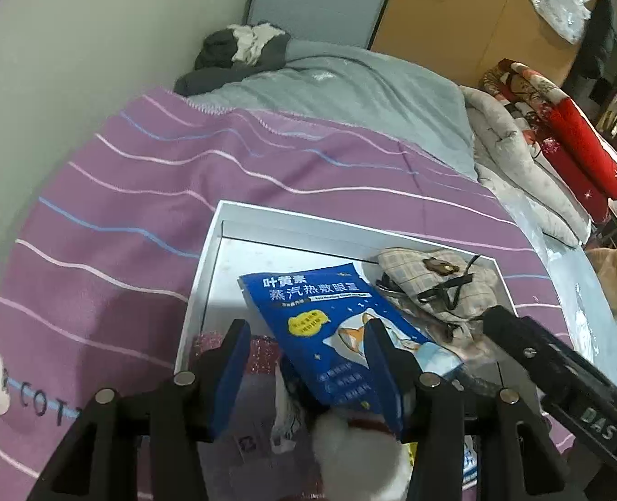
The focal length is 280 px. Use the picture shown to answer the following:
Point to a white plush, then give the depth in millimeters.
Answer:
[353,461], 93 millimeters

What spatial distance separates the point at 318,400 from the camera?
0.107 meters

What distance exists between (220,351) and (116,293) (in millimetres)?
91

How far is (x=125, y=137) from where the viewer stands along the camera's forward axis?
0.207 m

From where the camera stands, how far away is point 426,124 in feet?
1.825

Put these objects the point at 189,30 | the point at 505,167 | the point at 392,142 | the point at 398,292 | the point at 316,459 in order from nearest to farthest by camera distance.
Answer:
the point at 316,459 → the point at 398,292 → the point at 392,142 → the point at 189,30 → the point at 505,167

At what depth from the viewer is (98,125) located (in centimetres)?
30.7

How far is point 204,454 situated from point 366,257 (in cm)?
18.6

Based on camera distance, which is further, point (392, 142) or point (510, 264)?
point (392, 142)

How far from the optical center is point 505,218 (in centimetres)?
31.6

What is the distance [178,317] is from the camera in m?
0.151

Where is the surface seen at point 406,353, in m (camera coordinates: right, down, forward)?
(0.035, 0.037, 0.091)

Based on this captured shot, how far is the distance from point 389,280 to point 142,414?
19.2 centimetres

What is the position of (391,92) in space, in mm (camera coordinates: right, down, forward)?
(190, -360, 542)

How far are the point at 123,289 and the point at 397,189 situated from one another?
0.831ft

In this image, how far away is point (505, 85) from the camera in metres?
0.607

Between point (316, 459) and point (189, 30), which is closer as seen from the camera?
point (316, 459)

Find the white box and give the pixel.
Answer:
(209,270)

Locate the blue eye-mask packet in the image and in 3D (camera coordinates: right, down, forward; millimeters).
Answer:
(331, 324), at (13, 42, 152)

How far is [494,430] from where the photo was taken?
5.4 cm
